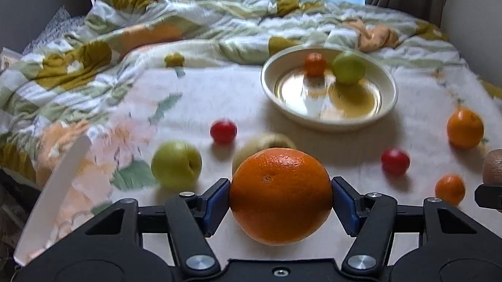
Would the lens need a longer focus distance for the large orange seen at <281, 189> than for the green apple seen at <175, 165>? Answer: no
Which way should the wrist camera pan, left or right, to bring the green apple to the middle of the image? Answer: left
If the gripper were directly over the large orange seen at <281, 189> but should be over the green apple, which way should it shift to correct the error, right or left? Answer: left
Would the green apple need a longer hook than the large orange seen at <281, 189> to pull it in to the camera? Answer: yes
